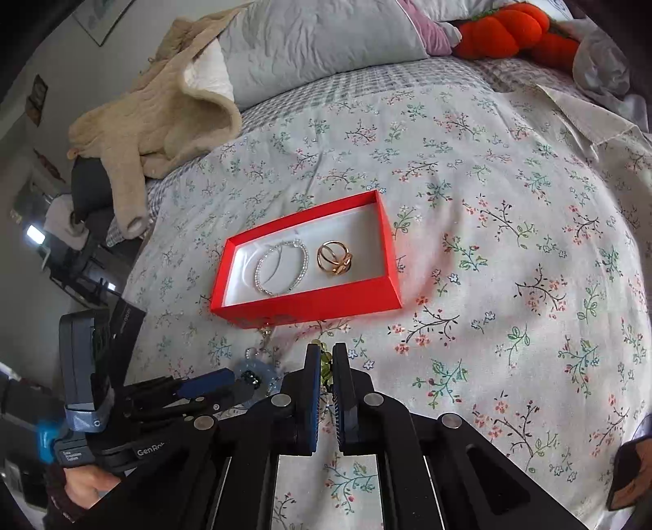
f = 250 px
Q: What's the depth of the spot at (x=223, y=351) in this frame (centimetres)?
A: That's 27.9 centimetres.
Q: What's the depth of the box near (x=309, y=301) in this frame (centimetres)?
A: That's 20.3 centimetres.
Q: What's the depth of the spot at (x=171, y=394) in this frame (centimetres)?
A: That's 18.3 centimetres.
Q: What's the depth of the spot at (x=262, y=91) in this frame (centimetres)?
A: That's 56.5 centimetres.
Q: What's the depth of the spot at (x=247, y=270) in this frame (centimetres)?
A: That's 26.8 centimetres.
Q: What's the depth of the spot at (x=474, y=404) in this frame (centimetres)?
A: That's 15.4 centimetres.
